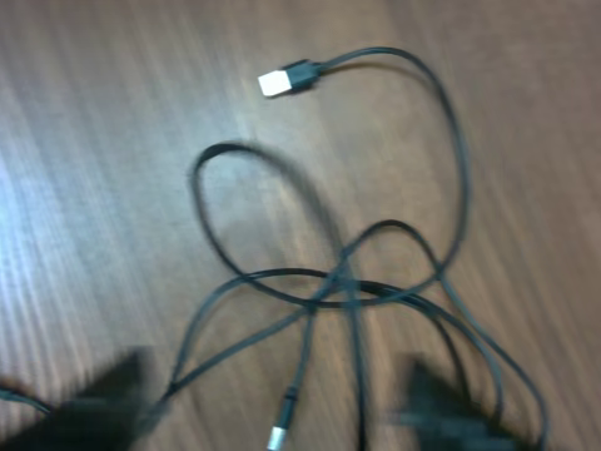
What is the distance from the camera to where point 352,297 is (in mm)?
239

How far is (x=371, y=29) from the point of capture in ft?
0.84

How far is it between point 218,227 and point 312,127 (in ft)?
0.27

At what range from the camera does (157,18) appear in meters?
0.24

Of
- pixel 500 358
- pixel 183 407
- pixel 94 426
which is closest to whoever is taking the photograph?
pixel 94 426

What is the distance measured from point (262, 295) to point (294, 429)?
0.256 ft

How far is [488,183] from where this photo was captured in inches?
10.11

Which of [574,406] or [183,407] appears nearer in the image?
[183,407]

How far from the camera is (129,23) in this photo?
237mm

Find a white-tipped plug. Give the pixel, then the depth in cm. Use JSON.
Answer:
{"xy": [281, 83], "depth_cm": 24.1}

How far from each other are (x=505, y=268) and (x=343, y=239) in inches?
4.01

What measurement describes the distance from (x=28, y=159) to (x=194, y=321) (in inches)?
5.22

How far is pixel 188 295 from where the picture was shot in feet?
0.75

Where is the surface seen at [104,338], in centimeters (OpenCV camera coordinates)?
(-10.9, 6.3, 22.1)

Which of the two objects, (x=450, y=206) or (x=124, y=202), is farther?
(x=450, y=206)

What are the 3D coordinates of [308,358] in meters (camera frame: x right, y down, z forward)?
(0.005, 0.077, 0.234)

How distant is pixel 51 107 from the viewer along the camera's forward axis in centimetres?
22.8

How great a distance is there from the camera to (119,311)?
22.3 centimetres
